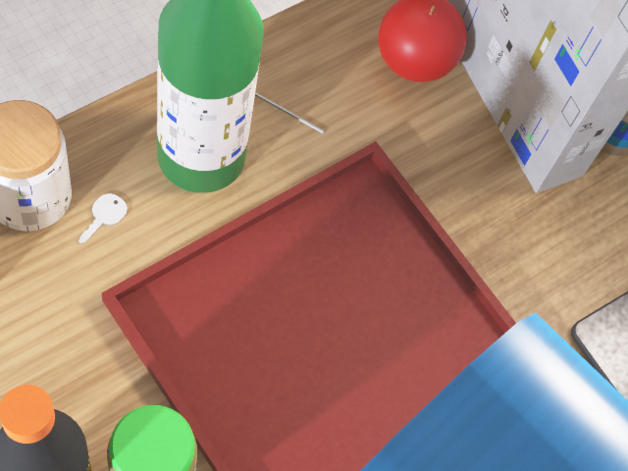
### Compare the spot at (x=33, y=389) with the key at (x=105, y=214): which one is closer to the camera?
the spot at (x=33, y=389)

### the depth at the spot at (x=439, y=248)?
1.018 m

### The key at (x=105, y=214) to the spot at (x=439, y=248), how far?
0.282 m

